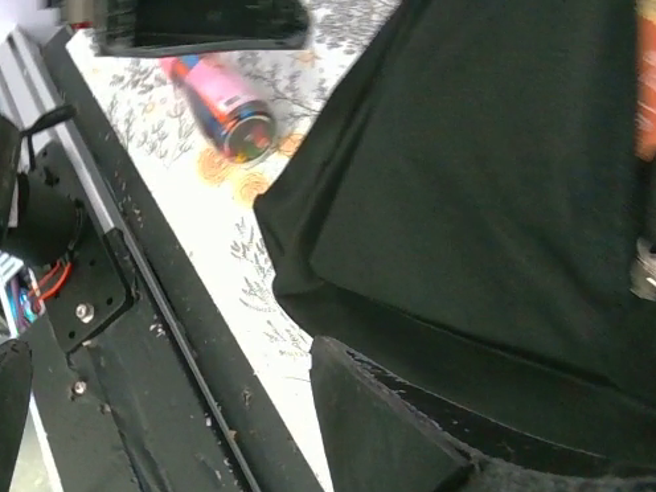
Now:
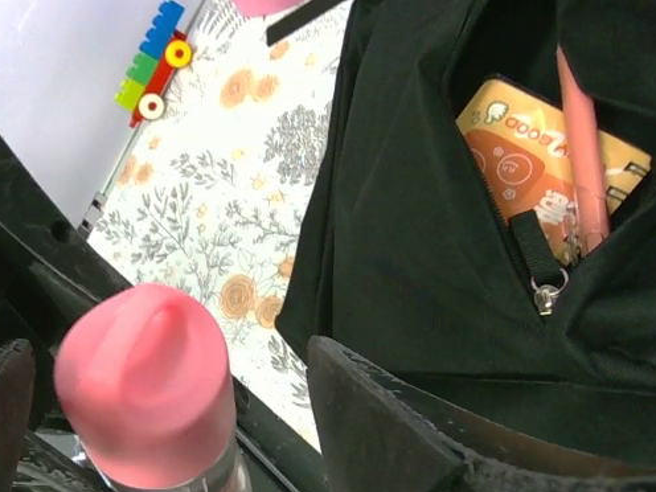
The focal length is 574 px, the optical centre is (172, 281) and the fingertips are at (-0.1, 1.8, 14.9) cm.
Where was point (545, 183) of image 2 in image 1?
out of view
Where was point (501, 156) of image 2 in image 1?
[655, 66]
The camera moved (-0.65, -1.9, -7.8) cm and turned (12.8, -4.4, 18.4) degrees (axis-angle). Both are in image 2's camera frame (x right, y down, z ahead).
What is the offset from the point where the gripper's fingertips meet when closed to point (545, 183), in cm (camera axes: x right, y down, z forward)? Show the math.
In image 1: out of view, so can't triangulate
Depth by eye ≈ 26.2 cm
Right of the camera ≈ 17.3 cm
Down from the camera ≈ -4.6 cm
From the fingertips = (right, down, depth) − fingertips = (17.3, -4.6, 26.2) − (-0.1, 1.8, 14.9) = (17.4, -6.4, 11.3) cm
Between the fingers? no
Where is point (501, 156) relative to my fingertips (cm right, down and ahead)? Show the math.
In image 1: (655, 66)
Lens distortion: small
Without the rotation = (655, 66) rotated by (-12.8, 4.4, -18.4) degrees = (616, 51)
Parallax in x = 616 − 501 = 115 px
Pixels from centre = 616 − 172 = 444 px
Depth = (focal length × move right − pixels from centre × move ahead) / parallax = (574 × (-0.65) − 444 × (-7.8)) / 115 = (-373.1 − (-3463.2)) / 115 = 3090.1 / 115 = 26.9 cm
Right of the camera ≈ 15.6 cm
Down from the camera ≈ -5.9 cm
From the fingertips = (right, down, depth) − fingertips = (15.6, -5.9, 26.9) − (-0.1, 1.8, 14.9) = (15.7, -7.7, 12.0) cm
Between the fingers? no
